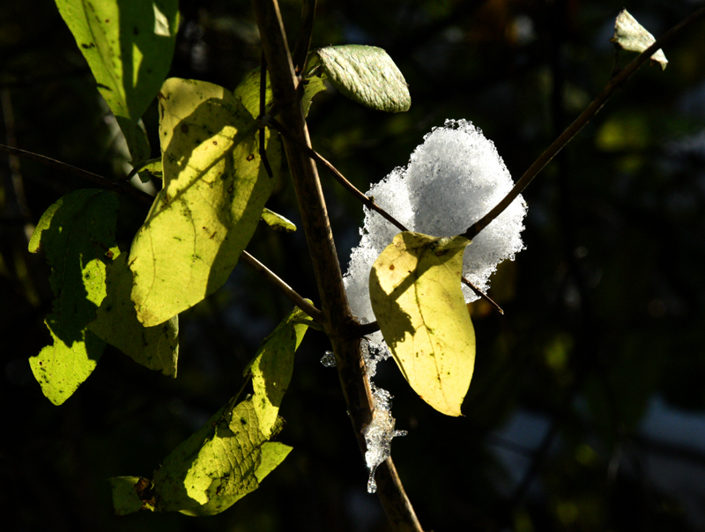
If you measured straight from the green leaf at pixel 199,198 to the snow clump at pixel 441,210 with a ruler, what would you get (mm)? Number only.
51
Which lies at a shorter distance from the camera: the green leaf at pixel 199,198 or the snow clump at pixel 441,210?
green leaf
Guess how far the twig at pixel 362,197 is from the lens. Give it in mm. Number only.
151
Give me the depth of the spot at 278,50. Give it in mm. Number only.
139
